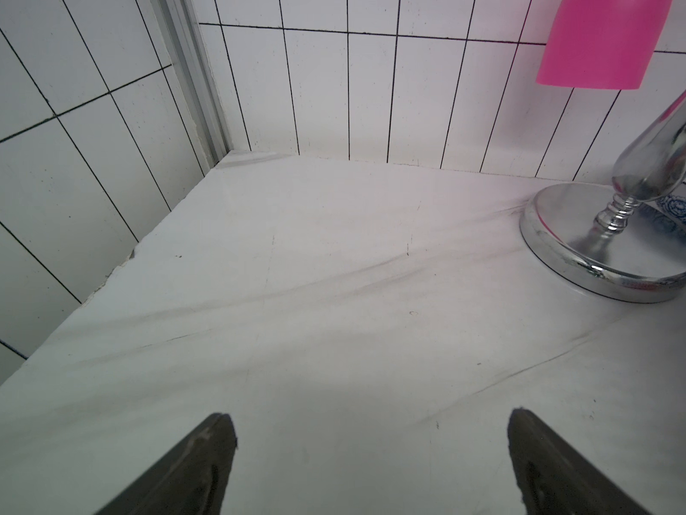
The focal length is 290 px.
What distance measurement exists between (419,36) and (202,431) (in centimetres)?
38.3

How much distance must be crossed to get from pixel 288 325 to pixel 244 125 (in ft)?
1.019

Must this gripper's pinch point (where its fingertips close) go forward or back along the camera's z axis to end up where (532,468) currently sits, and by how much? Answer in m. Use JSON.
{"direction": "back", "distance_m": 0.019}

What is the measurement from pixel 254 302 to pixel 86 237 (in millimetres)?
203

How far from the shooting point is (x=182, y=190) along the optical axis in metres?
0.421

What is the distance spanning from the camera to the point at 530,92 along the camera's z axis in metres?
0.323

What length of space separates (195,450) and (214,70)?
16.62 inches

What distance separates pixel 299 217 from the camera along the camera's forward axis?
0.310m

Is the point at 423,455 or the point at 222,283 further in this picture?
the point at 222,283

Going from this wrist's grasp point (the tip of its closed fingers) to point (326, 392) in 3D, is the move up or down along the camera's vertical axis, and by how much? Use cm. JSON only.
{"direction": "down", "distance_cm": 3.0}

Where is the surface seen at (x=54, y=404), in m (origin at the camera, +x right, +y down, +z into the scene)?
(-0.176, 0.084, 0.185)

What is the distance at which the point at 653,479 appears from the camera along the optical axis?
0.486 ft

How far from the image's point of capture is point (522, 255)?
26.8 centimetres

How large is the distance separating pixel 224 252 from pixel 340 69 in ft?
0.811

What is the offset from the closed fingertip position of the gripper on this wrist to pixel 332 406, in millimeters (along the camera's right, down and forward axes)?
(-11, 35, 83)

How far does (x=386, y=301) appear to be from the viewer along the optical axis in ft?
0.751

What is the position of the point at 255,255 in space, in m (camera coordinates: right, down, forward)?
(-0.079, -0.002, 0.269)

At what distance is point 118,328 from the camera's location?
22.1cm

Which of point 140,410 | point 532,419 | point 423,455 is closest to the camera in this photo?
point 532,419

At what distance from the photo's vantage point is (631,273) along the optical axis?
0.225 m

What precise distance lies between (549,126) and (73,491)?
507 millimetres

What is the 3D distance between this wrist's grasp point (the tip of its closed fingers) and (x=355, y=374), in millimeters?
98

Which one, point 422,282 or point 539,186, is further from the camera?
point 539,186

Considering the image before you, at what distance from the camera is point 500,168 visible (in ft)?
1.249

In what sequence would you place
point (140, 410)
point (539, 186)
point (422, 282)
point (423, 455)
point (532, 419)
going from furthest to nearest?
point (539, 186)
point (422, 282)
point (140, 410)
point (423, 455)
point (532, 419)

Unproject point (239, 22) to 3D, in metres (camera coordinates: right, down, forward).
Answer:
(-0.119, -0.254, 0.341)

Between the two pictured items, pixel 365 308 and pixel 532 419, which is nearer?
pixel 532 419
